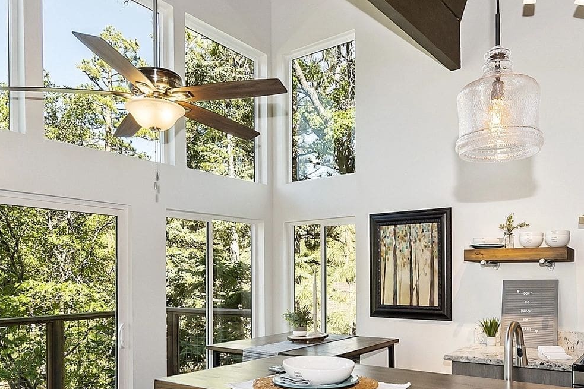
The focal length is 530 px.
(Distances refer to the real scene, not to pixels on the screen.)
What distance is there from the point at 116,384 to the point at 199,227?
1.57 metres

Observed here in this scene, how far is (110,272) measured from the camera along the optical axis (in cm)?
419

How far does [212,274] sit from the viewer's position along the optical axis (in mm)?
5056

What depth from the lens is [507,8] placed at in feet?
14.7

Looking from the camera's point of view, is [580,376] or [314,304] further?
[314,304]

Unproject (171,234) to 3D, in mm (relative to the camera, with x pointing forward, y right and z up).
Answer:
(4704, -1039, -366)

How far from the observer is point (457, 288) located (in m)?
4.41

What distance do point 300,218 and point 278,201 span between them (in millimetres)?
356

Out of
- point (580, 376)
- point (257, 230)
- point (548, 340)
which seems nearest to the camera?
point (580, 376)

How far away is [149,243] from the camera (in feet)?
14.6

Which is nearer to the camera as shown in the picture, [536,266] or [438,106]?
[536,266]

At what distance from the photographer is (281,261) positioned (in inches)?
222

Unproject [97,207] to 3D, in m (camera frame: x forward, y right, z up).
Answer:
(4.14, -1.45, -0.12)

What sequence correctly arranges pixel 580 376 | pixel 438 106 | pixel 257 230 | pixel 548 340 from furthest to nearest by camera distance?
pixel 257 230 > pixel 438 106 > pixel 548 340 > pixel 580 376

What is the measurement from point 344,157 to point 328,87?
0.78 meters

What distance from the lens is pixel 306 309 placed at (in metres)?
5.42

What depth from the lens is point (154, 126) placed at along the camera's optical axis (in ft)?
9.74

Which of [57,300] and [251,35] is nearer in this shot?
[57,300]

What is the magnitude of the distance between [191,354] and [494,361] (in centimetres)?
265

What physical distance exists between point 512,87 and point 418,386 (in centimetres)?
125

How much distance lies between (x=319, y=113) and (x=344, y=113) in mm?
305

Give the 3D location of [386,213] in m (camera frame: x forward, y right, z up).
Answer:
(4.91, 0.90, -0.19)

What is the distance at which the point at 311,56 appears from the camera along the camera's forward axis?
5839 mm
